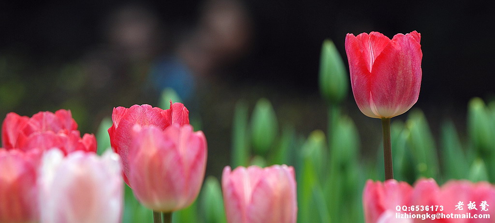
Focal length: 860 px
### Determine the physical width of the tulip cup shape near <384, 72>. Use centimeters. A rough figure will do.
About 6 cm.

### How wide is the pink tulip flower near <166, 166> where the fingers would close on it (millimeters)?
About 58 mm.

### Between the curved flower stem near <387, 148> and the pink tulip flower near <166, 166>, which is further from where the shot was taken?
The curved flower stem.

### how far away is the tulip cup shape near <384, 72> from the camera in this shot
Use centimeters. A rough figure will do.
About 66 cm.

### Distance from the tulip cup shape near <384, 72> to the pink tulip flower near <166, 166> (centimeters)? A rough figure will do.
About 20 cm.

